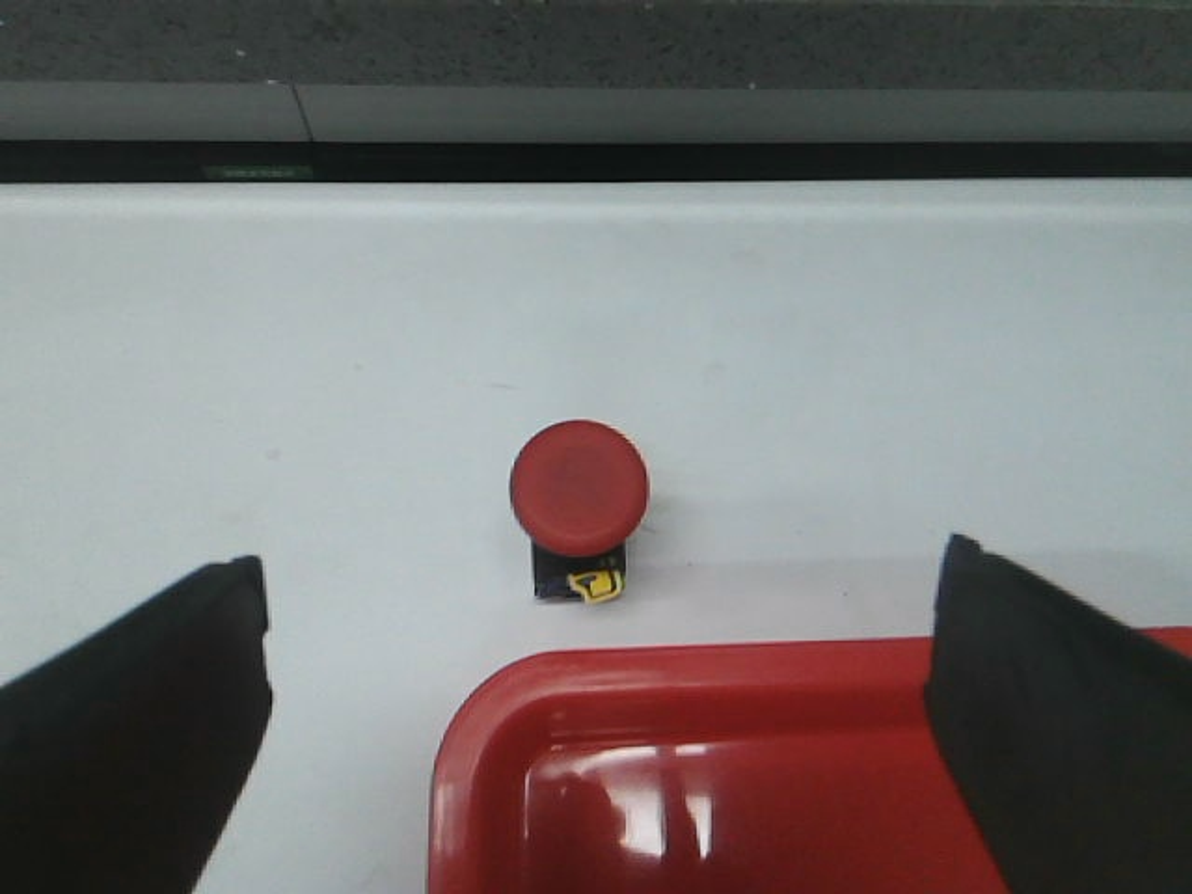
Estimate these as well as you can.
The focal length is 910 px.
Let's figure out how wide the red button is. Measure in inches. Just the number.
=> 1.5
